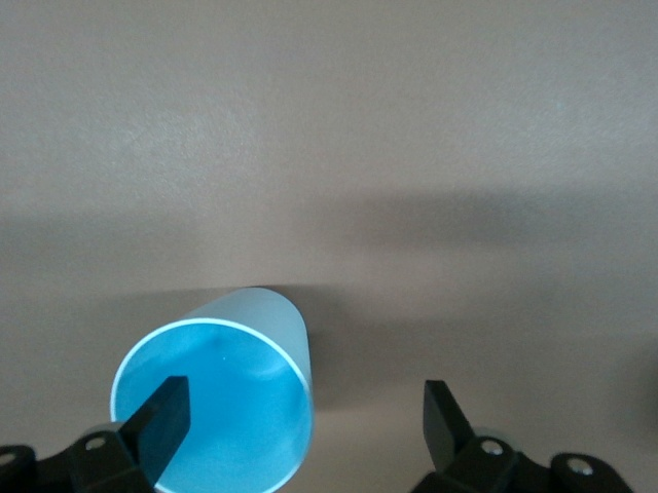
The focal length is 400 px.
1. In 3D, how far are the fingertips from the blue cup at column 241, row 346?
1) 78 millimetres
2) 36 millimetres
1
